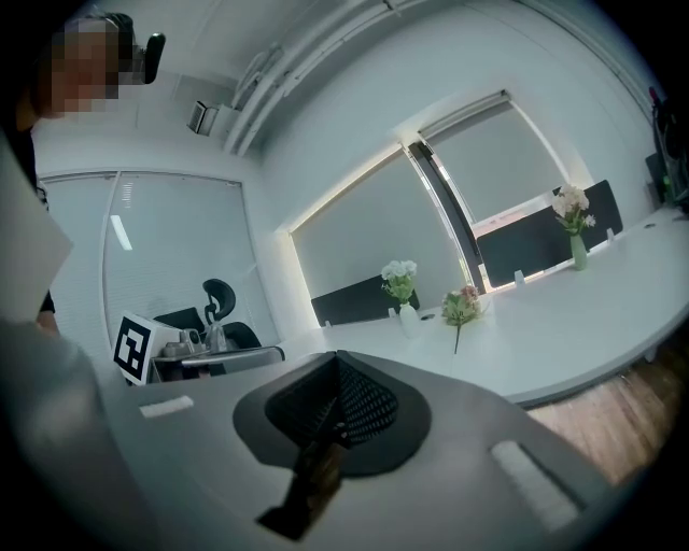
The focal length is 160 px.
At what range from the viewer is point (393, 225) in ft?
3.208

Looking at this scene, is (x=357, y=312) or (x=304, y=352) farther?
(x=357, y=312)

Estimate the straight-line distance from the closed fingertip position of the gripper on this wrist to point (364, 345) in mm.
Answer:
589

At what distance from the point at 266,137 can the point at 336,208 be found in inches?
60.20

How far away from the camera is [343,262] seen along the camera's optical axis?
124.0cm

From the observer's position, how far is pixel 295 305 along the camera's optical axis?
142.5 centimetres

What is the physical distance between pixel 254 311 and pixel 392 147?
155.3cm

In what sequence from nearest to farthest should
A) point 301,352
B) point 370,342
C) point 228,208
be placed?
point 370,342
point 301,352
point 228,208

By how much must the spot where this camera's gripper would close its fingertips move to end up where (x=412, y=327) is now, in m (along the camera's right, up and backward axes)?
(0.255, -0.144, -0.424)

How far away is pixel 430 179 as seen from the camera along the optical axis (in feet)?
2.868

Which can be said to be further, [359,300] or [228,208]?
[228,208]

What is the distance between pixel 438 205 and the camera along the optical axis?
827 millimetres

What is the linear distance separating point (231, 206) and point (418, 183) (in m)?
1.534

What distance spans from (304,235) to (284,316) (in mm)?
762

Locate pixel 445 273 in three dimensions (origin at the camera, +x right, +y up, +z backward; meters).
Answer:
(0.577, -0.012, -0.826)

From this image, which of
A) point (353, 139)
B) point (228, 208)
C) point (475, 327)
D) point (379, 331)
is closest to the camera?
point (475, 327)

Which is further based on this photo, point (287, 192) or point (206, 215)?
point (287, 192)

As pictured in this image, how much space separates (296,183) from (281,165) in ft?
1.281

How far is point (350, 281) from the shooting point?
1.225m

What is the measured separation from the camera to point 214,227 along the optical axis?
1.105 metres

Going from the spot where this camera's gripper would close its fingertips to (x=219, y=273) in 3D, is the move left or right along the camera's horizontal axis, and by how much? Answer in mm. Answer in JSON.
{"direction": "left", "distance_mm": 921}

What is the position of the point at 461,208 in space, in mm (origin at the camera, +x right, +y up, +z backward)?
(717, 384, -817)

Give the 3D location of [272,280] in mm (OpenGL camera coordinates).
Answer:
(-605, -75, -1350)

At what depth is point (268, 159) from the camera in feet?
5.065

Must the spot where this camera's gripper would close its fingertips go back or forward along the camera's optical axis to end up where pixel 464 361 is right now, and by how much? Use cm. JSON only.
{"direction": "forward", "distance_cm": 18.3}

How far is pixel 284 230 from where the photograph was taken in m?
1.559

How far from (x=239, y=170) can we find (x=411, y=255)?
73.06 inches
